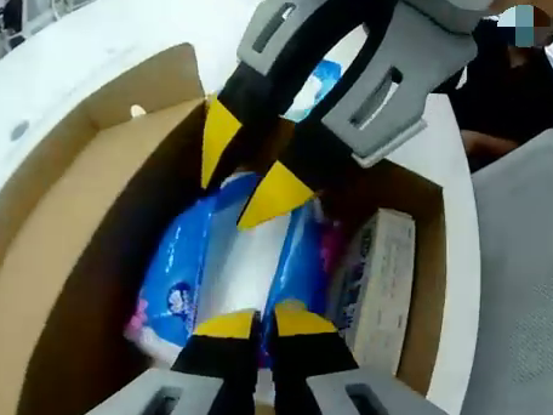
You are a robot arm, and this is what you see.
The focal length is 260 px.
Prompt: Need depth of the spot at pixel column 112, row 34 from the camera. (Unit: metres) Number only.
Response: 0.357

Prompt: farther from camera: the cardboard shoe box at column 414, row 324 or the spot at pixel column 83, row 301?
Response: cardboard shoe box at column 414, row 324

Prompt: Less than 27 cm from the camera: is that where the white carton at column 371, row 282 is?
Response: Yes

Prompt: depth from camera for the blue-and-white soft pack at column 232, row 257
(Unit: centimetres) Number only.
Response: 13.2

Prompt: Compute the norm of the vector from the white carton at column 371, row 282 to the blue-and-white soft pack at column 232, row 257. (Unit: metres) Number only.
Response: 0.074

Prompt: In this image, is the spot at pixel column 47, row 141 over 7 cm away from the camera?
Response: Yes

